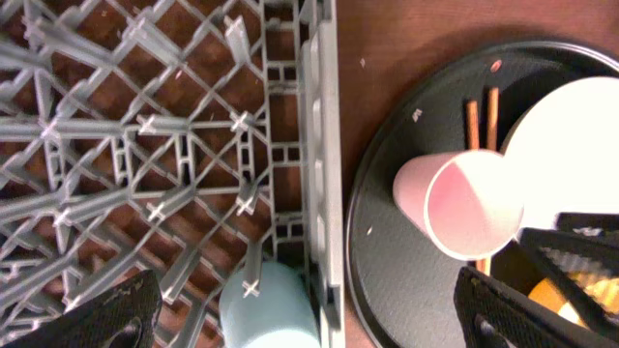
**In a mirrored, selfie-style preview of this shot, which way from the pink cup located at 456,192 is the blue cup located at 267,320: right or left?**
right

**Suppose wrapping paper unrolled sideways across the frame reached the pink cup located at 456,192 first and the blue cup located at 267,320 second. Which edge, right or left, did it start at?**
right

